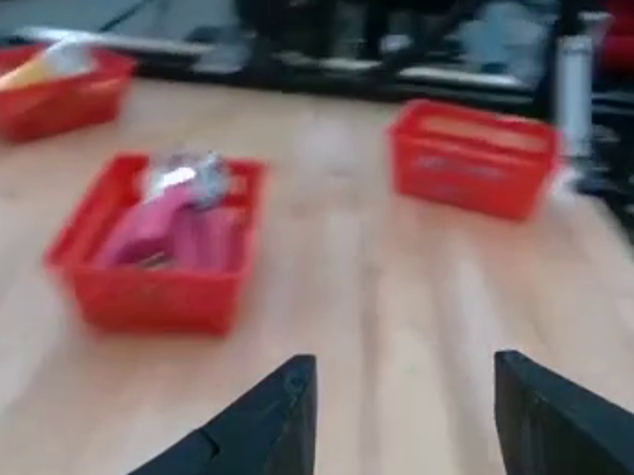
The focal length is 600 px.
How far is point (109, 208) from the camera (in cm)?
42.4
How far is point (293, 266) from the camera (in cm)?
46.6
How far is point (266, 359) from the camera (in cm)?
37.7
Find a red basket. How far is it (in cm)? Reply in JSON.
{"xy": [474, 155], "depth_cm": 52.4}
